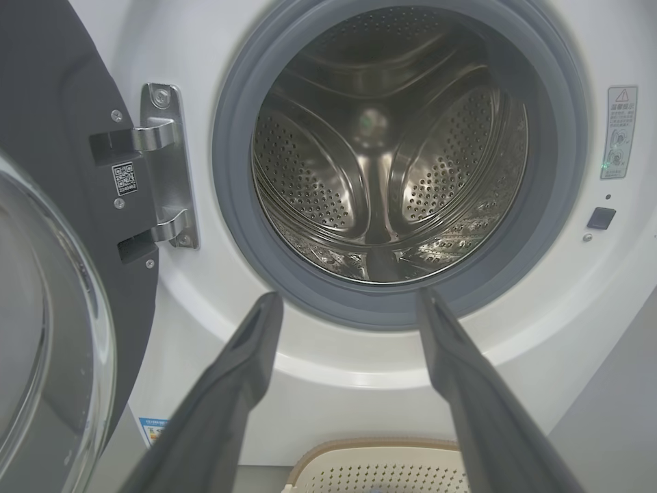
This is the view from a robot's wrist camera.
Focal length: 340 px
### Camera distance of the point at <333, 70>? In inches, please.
The point at <333, 70> appears at a camera distance of 20.8 in.

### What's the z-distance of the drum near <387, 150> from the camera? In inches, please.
The drum near <387, 150> is at a depth of 23.8 in.

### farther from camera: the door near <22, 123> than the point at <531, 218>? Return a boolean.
False

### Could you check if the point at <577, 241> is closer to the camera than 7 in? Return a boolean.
False

